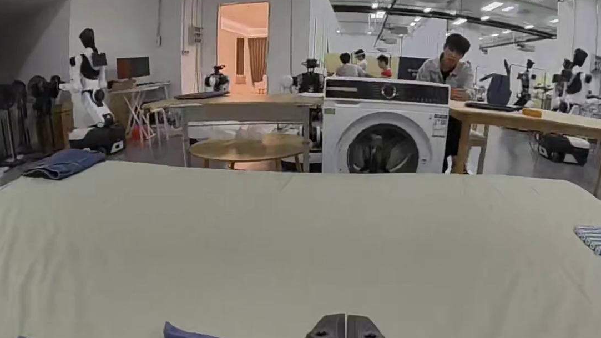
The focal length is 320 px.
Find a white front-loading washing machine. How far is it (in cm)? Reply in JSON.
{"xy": [379, 124], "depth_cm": 142.6}
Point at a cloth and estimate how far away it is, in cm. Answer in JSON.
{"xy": [65, 166], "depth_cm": 77.6}
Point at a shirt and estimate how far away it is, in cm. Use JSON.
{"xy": [461, 77], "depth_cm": 228.8}
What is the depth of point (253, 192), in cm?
78.6
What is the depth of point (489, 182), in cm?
91.5
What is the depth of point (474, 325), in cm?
36.8
